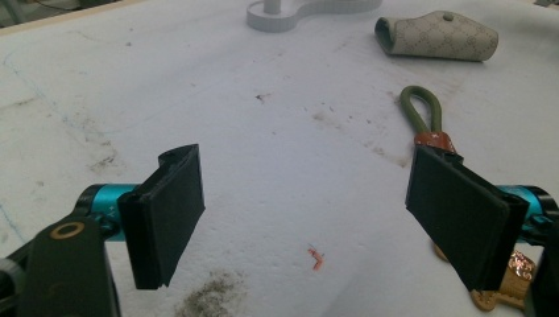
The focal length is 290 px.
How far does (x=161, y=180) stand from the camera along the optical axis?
0.252 feet

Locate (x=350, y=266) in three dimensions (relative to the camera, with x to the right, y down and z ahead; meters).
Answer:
(0.035, 0.053, 0.140)

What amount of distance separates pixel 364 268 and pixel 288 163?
7.8cm

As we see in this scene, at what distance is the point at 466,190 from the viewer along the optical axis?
0.08 m

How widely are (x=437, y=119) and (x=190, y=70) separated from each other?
0.21 metres

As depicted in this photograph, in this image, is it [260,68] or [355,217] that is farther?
[260,68]

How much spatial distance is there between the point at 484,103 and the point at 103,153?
0.31 m

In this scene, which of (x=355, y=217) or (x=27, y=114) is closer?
(x=355, y=217)

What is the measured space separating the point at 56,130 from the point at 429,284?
244mm

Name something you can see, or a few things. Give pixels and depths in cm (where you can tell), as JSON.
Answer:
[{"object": "beige patterned key pouch", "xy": [437, 35], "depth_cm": 28.1}, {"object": "copper charm", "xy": [508, 280]}]

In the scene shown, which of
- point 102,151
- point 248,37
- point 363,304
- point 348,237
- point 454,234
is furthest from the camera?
point 248,37

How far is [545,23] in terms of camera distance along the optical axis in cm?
40.8

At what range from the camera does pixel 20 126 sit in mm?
194

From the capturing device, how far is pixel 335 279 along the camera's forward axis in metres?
0.14

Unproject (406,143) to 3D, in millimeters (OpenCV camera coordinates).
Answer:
(94, -11, 208)

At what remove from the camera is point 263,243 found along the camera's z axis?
14.5 centimetres

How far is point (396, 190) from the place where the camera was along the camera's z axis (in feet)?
0.58

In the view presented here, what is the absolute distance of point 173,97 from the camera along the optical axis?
0.751ft
